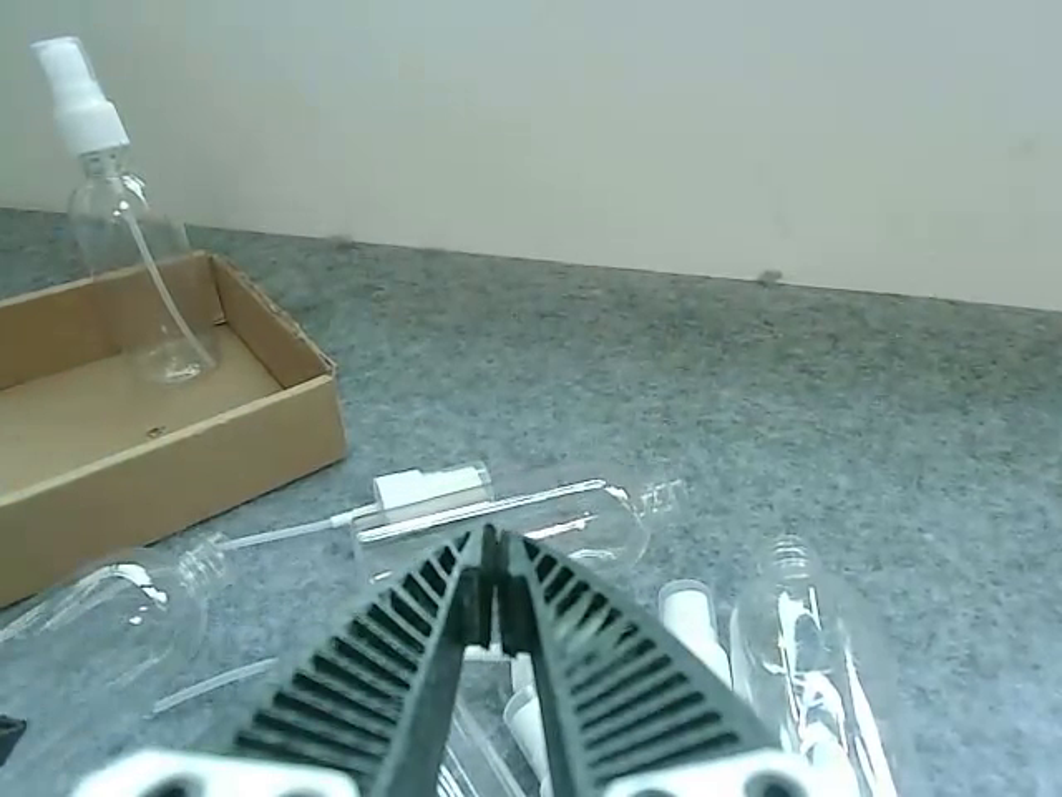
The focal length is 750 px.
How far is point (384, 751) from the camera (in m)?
0.08
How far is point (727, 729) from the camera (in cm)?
8.2
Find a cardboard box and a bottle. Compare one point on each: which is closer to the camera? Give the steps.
Cardboard box: at (116, 460), depth ~ 24.9 cm
Bottle: at (156, 299), depth ~ 33.6 cm
Compare the depths: 24.9 < 33.6
Closer to the camera: cardboard box
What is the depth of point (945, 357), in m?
0.37
